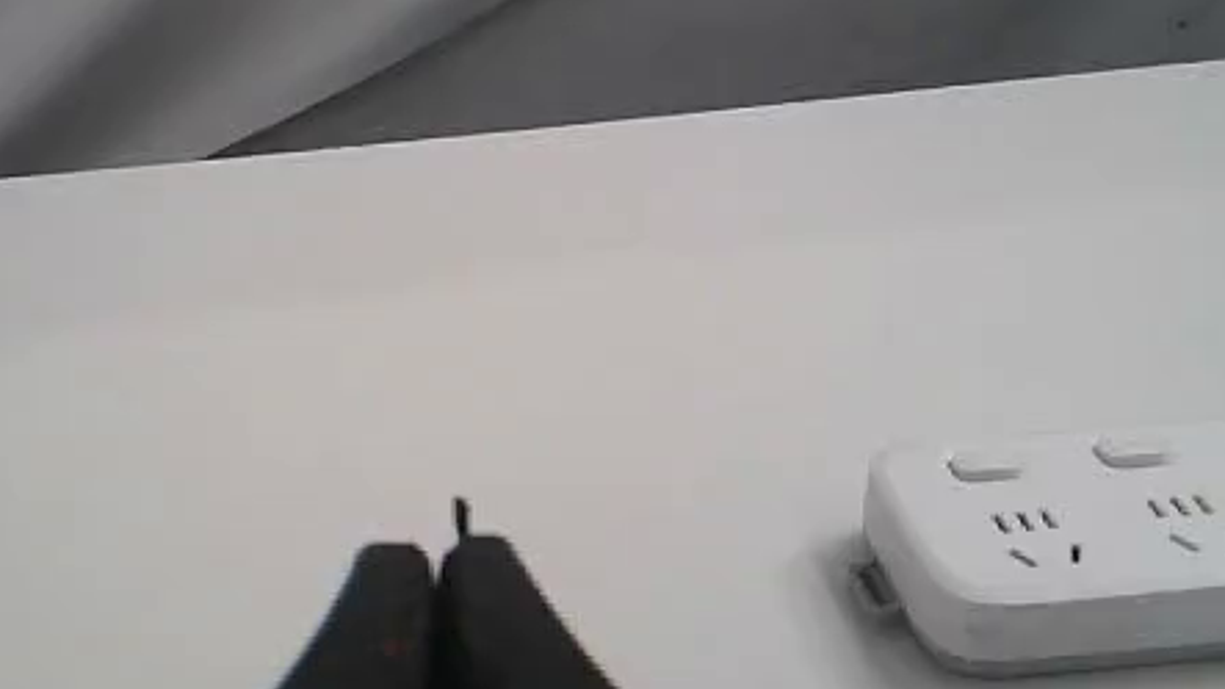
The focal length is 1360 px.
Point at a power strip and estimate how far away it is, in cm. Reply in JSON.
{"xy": [1082, 549], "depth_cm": 33.8}
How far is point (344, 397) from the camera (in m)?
0.487
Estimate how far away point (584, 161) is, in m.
0.642
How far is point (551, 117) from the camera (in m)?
1.055
